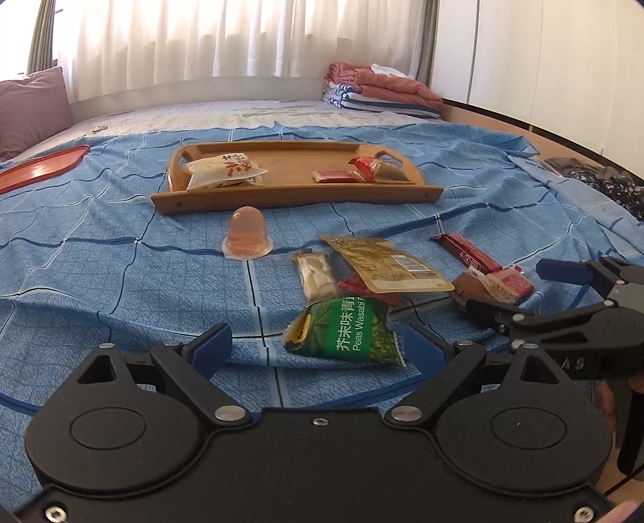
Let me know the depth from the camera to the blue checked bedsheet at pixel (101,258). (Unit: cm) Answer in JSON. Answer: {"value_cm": 21.8}
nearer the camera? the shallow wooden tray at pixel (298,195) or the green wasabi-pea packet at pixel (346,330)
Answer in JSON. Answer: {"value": "green wasabi-pea packet"}
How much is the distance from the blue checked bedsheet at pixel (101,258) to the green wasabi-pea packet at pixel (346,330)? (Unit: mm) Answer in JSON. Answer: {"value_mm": 222}
